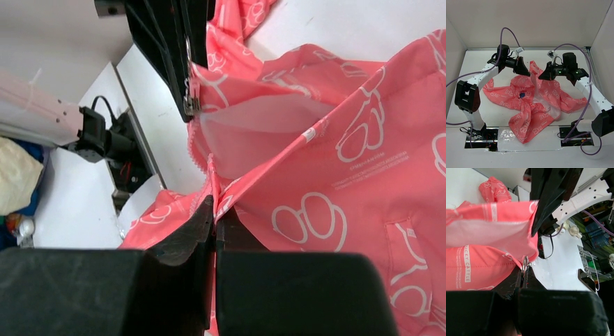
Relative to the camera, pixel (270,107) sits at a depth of 158 mm.
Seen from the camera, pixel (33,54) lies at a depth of 651 mm.
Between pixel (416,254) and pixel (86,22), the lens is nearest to pixel (416,254).
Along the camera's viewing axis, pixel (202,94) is 154 mm out.
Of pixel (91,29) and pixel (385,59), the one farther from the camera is pixel (91,29).
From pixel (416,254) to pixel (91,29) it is 777 mm.
